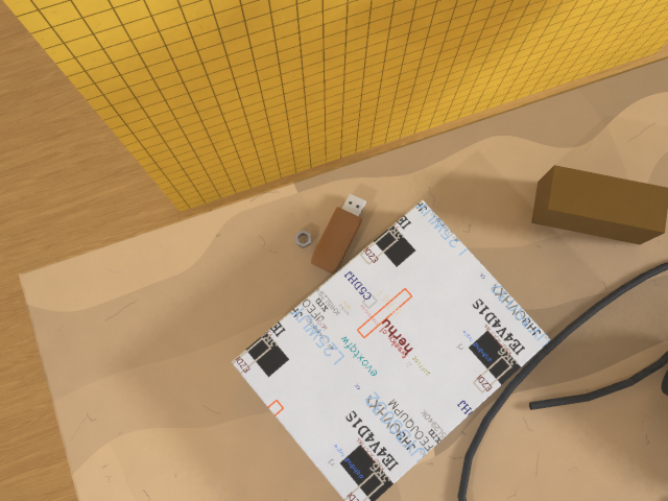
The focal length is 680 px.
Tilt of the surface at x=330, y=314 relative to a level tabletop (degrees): 0
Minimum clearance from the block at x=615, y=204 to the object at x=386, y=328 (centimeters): 5.2
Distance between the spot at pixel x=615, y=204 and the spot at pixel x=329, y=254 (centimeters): 17.4
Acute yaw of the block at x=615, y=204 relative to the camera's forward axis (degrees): 80
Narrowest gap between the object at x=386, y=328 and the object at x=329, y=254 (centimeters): 0.4
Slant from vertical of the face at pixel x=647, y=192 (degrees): 90
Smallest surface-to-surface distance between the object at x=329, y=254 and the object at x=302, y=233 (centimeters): 0.5
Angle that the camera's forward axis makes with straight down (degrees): 12
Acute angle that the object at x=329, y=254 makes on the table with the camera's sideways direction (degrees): 64
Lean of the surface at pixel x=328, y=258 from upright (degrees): 87
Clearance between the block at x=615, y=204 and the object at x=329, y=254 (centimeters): 10.7
